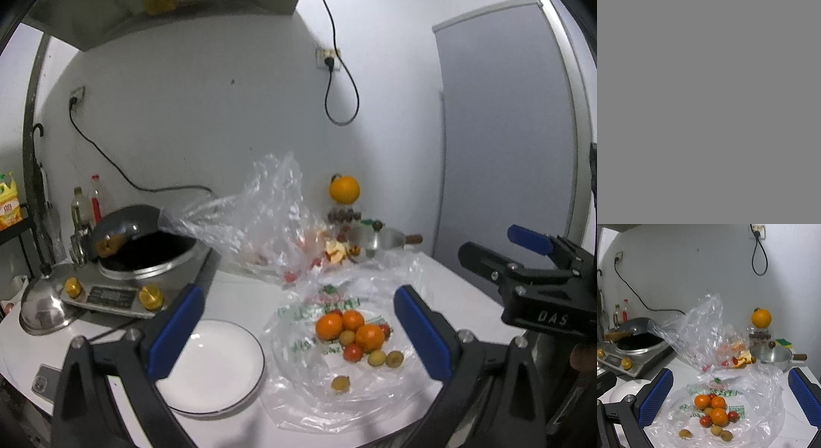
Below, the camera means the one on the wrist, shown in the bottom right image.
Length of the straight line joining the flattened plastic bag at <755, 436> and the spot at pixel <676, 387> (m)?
Around 0.294 metres, point to point.

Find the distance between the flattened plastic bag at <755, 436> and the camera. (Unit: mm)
That's 239 millimetres.

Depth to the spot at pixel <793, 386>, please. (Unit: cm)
It's roughly 9.5 centimetres from the lens.

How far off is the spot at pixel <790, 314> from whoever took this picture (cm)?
Maybe 68.5 centimetres.

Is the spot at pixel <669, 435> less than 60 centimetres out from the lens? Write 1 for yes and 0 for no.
1

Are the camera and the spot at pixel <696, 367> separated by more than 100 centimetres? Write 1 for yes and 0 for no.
0

